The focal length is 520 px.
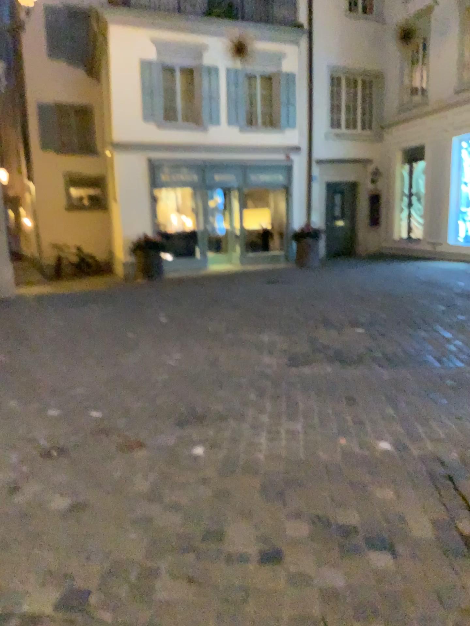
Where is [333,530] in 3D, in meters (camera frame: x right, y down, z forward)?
(0.40, 0.92, 2.14)

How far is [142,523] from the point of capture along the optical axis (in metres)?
2.23

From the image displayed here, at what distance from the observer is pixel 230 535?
2.13m

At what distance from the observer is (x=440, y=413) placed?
3320 mm

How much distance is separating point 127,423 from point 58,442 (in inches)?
17.3

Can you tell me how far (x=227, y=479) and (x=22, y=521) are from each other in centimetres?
93

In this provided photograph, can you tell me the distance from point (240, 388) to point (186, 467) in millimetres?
1272

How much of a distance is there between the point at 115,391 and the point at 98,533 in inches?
71.8

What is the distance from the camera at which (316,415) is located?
3.32 meters

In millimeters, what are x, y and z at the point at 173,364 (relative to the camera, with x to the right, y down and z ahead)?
(-532, 515, 4637)

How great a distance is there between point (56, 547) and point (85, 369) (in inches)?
101

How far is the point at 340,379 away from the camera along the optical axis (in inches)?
161

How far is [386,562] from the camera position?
1945mm

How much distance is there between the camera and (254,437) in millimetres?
3018

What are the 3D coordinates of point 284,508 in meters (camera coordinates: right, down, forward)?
(0.22, 0.89, 2.30)

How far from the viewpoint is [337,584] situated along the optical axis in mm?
1845

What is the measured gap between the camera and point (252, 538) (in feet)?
6.91
